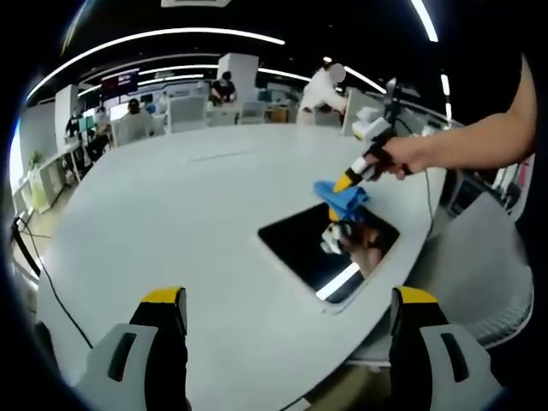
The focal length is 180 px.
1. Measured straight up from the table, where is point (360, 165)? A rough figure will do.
roughly 4 inches
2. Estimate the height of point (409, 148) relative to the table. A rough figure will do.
roughly 6 inches
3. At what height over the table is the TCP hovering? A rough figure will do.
roughly 3 inches
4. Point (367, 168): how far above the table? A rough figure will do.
roughly 4 inches
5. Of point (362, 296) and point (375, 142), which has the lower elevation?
point (362, 296)
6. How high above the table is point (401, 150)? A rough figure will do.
roughly 6 inches
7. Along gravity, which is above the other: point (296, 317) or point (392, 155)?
point (392, 155)
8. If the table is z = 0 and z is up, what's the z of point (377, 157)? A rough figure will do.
roughly 5 inches
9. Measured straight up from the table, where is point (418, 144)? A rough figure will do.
roughly 7 inches
